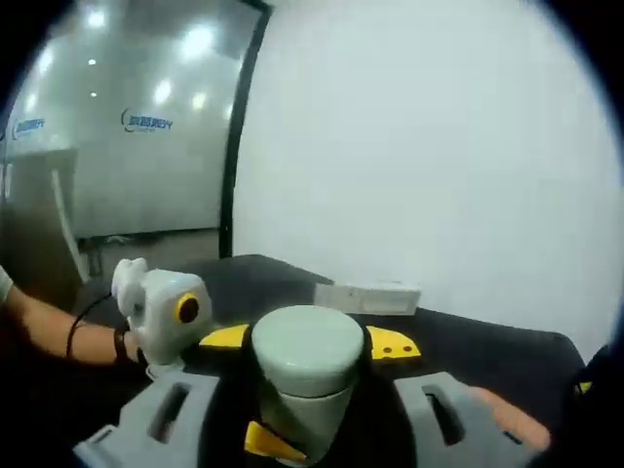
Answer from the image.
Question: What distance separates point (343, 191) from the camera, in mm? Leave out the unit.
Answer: 578

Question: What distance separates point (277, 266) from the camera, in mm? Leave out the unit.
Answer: 699

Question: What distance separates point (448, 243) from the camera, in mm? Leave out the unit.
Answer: 415

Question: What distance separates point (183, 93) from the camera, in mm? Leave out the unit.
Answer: 605

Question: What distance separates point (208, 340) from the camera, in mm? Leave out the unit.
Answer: 82

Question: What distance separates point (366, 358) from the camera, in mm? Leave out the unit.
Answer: 80

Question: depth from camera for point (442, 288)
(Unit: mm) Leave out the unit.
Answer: 427

